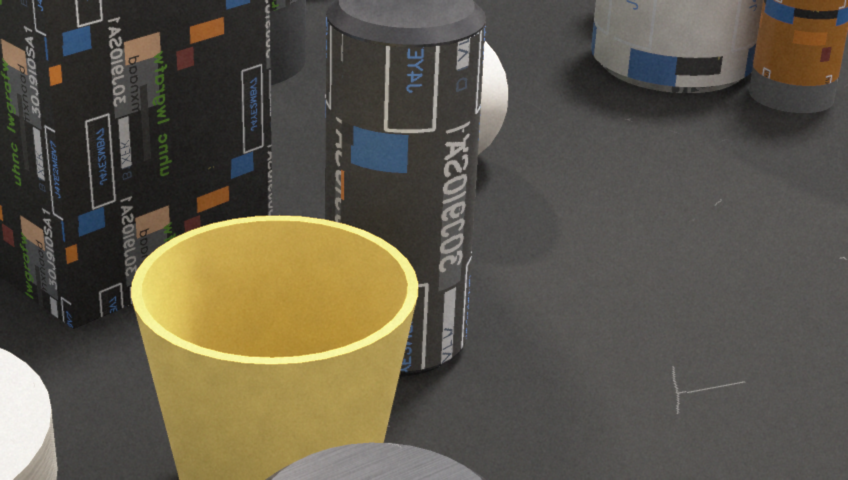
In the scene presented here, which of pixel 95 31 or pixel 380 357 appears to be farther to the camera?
pixel 95 31

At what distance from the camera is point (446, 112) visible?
48.6 cm

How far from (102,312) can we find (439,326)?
132mm

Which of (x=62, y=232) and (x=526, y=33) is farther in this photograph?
(x=526, y=33)

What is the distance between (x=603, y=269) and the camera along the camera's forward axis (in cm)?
61.0

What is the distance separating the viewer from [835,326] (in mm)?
579

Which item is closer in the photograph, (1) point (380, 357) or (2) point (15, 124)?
(1) point (380, 357)

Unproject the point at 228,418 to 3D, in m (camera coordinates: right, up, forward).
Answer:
(-0.055, -0.050, 0.417)

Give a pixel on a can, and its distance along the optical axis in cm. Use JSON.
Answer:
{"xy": [409, 148], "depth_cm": 48.8}

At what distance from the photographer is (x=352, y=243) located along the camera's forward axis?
1.536 ft

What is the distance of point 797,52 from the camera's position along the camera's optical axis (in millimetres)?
740

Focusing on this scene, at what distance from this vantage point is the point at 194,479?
1.455ft

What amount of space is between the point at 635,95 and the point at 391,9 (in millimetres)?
306

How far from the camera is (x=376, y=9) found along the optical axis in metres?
0.485

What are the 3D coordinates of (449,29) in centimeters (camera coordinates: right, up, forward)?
(0.8, 6.7, 47.5)

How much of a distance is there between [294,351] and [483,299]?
0.119 metres

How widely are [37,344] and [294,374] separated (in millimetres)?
177

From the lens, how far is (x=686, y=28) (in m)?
0.748
